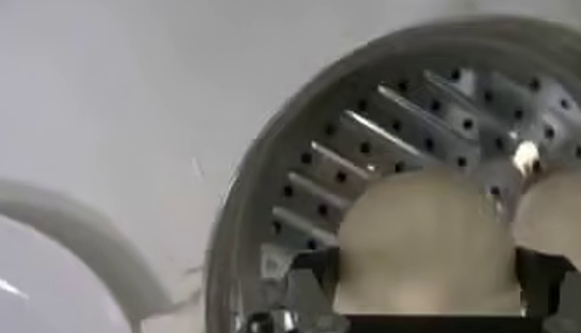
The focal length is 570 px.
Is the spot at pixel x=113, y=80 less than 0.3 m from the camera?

No

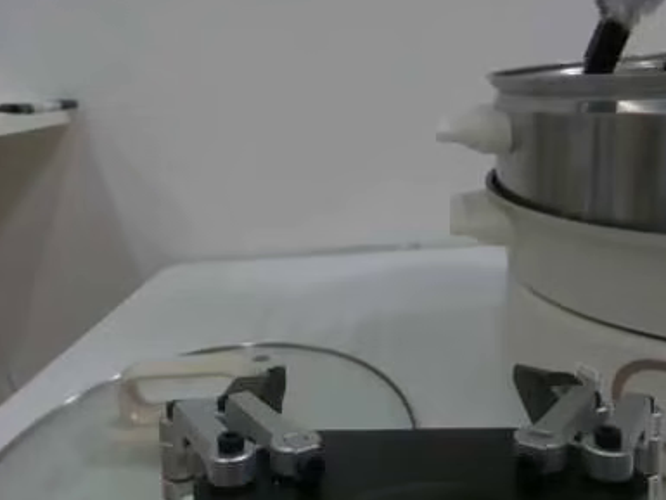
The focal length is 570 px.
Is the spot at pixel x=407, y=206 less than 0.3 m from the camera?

No

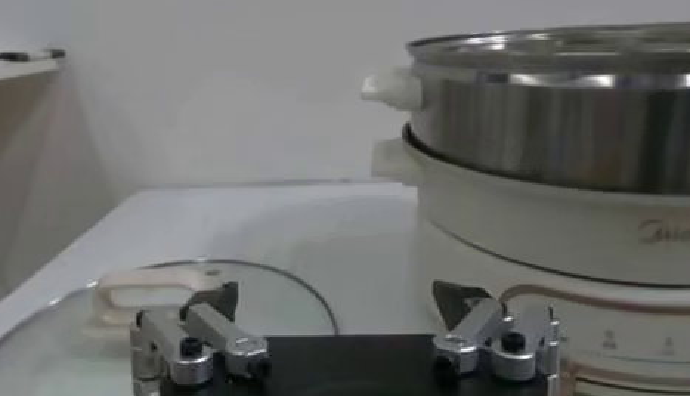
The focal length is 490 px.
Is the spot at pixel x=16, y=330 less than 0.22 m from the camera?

No

